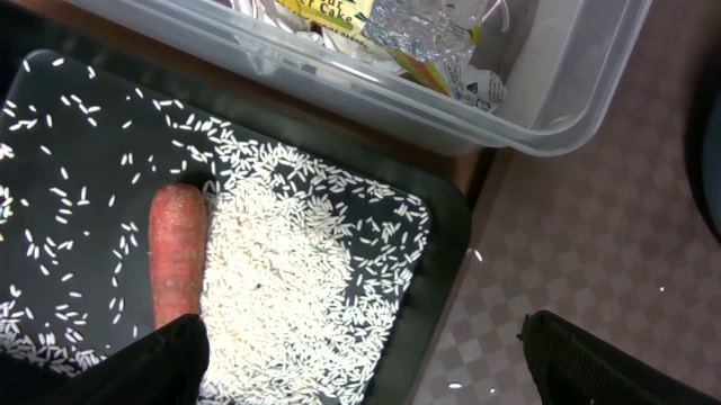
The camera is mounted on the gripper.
Query: how far away is the spot at (187, 230) from the carrot seen at (176, 253)
Result: ~13mm
Query: Along the viewing direction, how far away is the spot at (361, 82)?
Result: I'd estimate 120mm.
Query: Determine whether the carrot seen at (176, 253) is positioned at a distance of less than 96mm from the camera. Write 1 for yes and 0 for no.
Result: 0
Query: I'm wondering how far the spot at (455, 344) is from the spot at (361, 82).
Result: That's roughly 162mm.
Query: Could you estimate how far the spot at (468, 204) is from the camera?
Result: It's about 213mm away.
Query: Determine whether the spot at (421, 64) or the spot at (163, 98) is closer to the camera.
Result: The closer one is the spot at (421, 64).
Query: As seen in the photo, which lies farther from the camera: the spot at (460, 117) or the spot at (187, 230)?
Result: Probably the spot at (187, 230).
Query: The spot at (455, 344) — depth?
Result: About 212mm from the camera.
